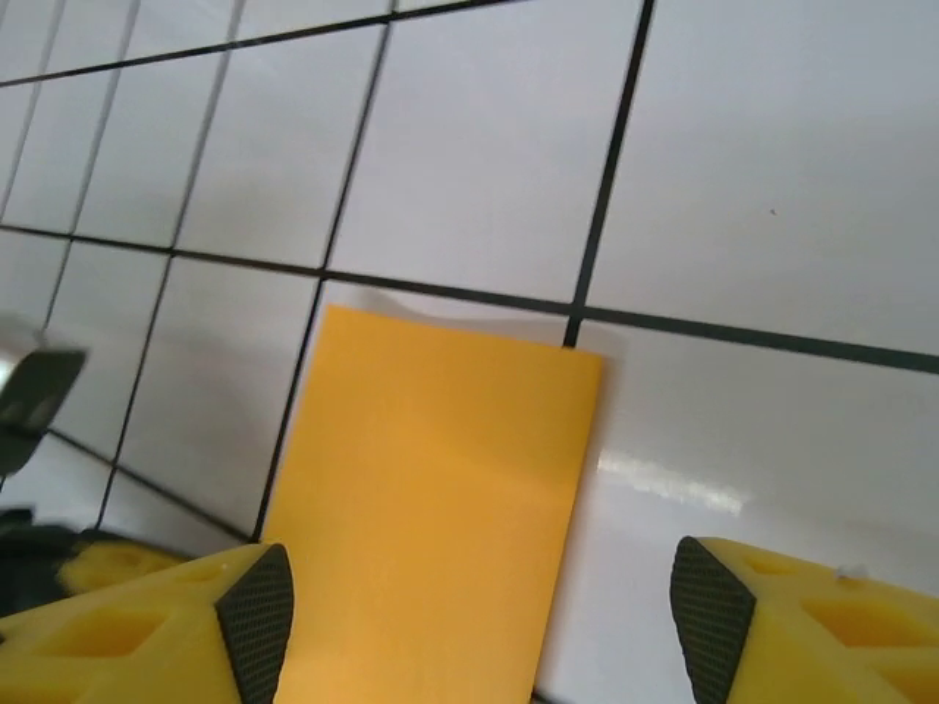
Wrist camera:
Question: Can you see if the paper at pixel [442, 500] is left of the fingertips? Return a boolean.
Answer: True

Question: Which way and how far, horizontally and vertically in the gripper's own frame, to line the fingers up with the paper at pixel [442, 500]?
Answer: 10 millimeters left and 41 millimeters down

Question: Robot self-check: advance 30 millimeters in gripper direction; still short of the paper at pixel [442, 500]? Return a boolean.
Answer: True

